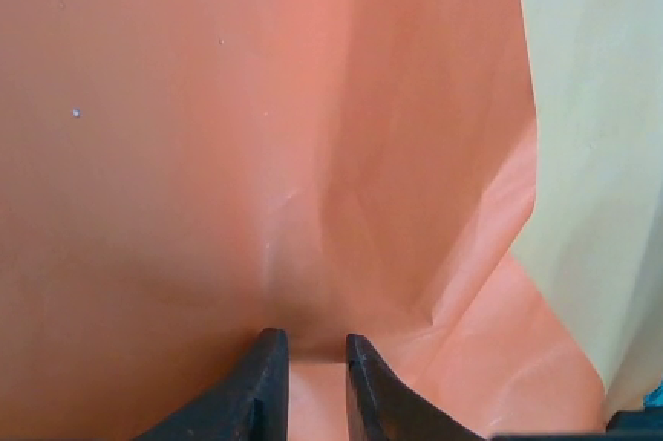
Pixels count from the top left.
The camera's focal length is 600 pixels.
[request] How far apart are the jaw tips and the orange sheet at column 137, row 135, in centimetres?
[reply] 6.5
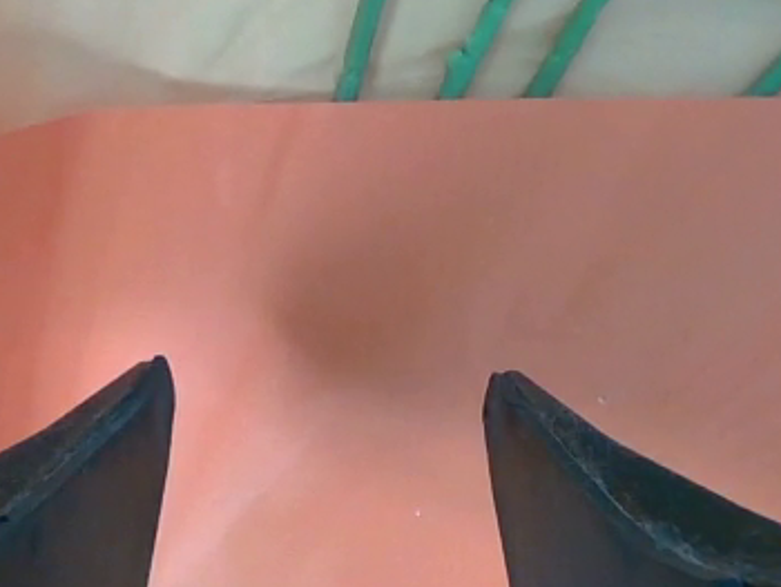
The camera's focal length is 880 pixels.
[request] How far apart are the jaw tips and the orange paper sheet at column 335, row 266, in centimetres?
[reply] 4.1
